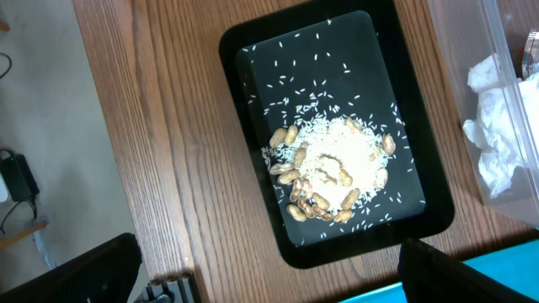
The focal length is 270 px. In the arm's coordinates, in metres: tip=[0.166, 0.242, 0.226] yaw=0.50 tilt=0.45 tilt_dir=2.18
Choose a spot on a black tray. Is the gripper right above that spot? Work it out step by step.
Black tray: at (362, 39)
Where the gripper would land: (279, 178)
Offset right in the picture ≈ 0.095 m
Offset up in the picture ≈ 0.164 m
Picture right, in the arm's axes = (cos(yaw), sin(yaw)) = (cos(0.50), sin(0.50)) = (0.878, 0.479)
Picture up, in the arm's axes = (-sin(yaw), cos(yaw)) = (-0.479, 0.878)
Move = offset right · picture right + offset up · picture up = 0.095 · (0.878, 0.479) + 0.164 · (-0.479, 0.878) = (0.005, 0.189) m
New position = tip + move = (0.166, 0.242) + (0.005, 0.189) = (0.171, 0.431) m
Length of the move = √(0.005² + 0.189²) = 0.189 m
Lined up (within 0.02 m)? 0.189 ≥ 0.02, so no
